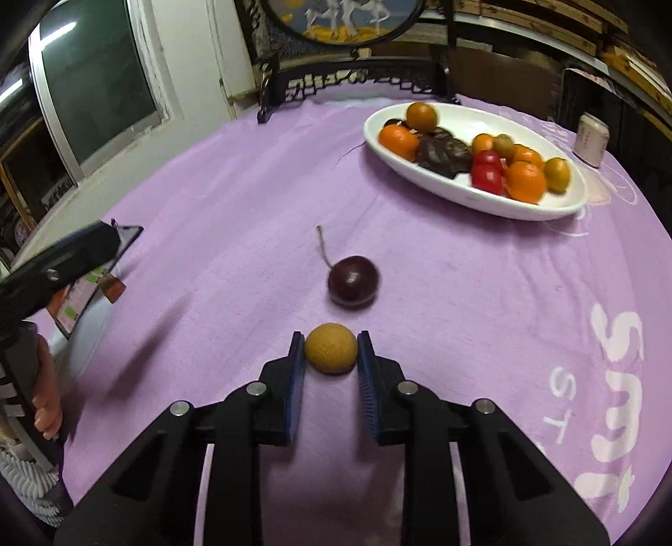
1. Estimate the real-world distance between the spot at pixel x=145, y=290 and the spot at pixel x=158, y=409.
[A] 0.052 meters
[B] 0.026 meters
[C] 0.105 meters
C
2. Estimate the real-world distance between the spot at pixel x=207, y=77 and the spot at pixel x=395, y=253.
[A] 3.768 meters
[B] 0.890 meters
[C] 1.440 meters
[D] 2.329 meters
C
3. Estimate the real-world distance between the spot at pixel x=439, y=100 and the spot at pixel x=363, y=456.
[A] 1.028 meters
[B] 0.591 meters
B
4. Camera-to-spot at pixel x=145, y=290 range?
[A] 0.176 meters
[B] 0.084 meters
A
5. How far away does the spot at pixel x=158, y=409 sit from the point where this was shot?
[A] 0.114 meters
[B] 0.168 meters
A
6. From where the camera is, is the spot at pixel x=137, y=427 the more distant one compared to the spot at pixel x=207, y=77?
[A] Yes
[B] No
B
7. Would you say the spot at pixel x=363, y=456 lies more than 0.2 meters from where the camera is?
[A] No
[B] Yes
A
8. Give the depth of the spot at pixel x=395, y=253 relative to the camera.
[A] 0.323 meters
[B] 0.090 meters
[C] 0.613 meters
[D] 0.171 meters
D
